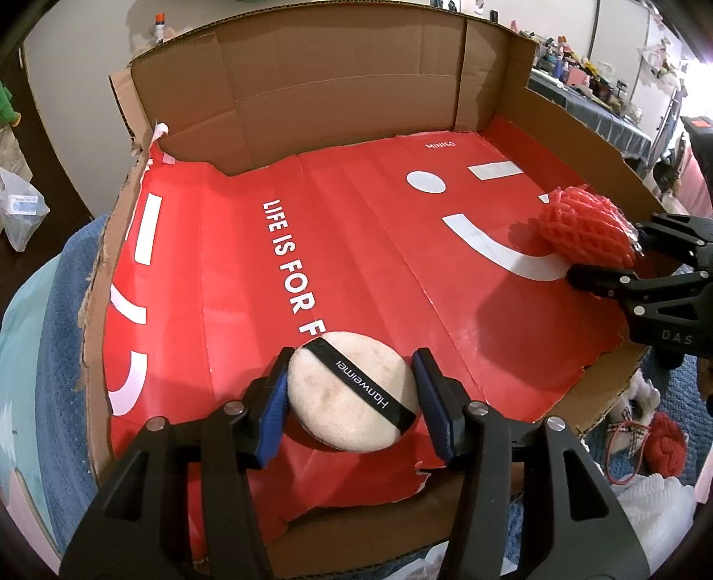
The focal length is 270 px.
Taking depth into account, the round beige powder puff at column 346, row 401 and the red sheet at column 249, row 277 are 4 inches apart.
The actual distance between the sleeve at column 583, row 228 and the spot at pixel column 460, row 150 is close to 6 inches.
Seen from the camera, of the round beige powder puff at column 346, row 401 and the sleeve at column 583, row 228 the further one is the sleeve.
